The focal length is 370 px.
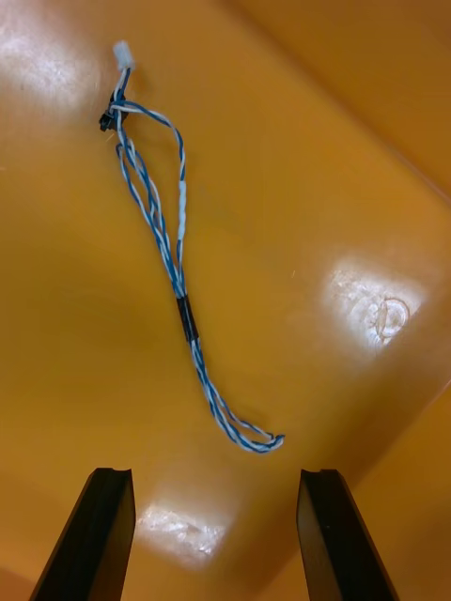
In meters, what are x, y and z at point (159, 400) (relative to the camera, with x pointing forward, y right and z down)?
(0.169, -0.027, 0.046)

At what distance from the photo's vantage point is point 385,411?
18.0cm

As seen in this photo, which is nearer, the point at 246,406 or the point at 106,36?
the point at 106,36

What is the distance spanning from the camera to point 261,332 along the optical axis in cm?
16.6

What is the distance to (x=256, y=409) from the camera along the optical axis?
0.570 feet

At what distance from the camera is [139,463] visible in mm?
175

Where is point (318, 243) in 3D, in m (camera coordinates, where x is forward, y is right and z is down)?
(0.159, 0.043, -0.024)

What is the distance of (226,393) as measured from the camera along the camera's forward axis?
0.170 metres

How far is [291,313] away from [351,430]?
0.225 ft

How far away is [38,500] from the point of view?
0.175m

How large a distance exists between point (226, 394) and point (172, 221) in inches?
3.20

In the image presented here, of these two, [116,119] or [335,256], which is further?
[335,256]

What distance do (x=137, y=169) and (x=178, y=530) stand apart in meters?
0.172

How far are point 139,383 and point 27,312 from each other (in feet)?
0.185

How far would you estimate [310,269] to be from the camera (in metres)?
0.161

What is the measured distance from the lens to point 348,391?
6.90 inches

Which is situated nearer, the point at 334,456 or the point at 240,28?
the point at 240,28
